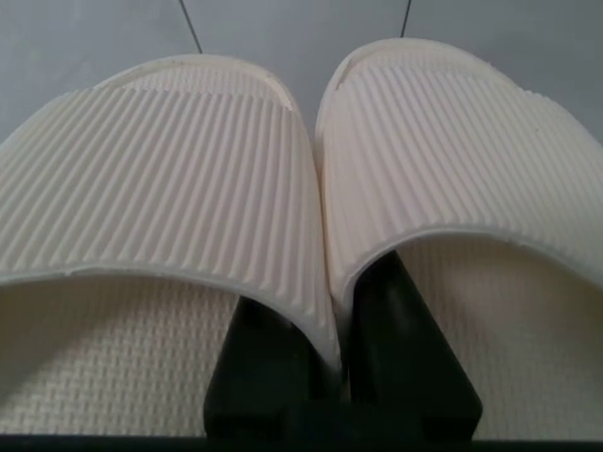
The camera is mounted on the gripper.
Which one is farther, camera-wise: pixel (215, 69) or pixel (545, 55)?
pixel (545, 55)

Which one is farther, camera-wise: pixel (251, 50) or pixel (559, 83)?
pixel (251, 50)

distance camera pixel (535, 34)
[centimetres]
29.9 cm

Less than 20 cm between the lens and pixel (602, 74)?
no

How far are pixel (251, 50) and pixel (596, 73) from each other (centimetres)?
30.1 cm

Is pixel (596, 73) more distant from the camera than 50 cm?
no

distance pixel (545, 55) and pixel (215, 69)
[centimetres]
24.0 cm

